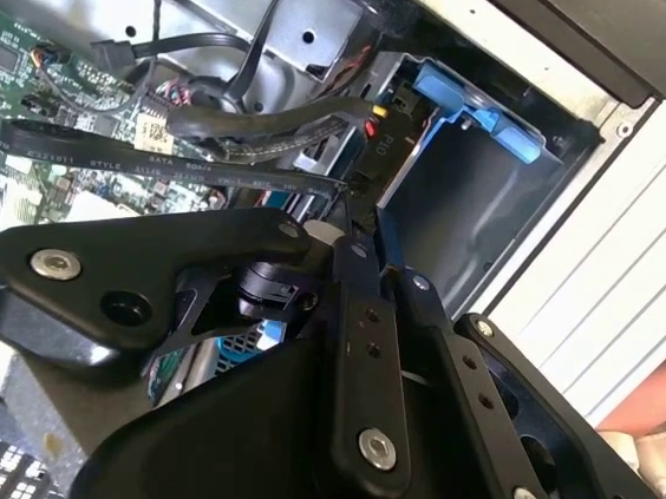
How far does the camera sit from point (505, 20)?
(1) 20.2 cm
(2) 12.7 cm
2

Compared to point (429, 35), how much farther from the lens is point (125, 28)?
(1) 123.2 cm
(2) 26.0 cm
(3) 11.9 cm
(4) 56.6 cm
3

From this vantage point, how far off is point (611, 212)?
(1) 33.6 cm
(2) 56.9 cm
1

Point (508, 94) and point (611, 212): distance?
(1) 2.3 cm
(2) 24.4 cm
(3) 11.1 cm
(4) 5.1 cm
2

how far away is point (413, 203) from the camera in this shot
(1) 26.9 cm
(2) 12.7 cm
1

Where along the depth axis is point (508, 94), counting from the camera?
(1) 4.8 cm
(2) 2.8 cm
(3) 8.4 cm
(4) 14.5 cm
4

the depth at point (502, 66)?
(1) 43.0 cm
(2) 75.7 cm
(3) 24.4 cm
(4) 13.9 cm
4

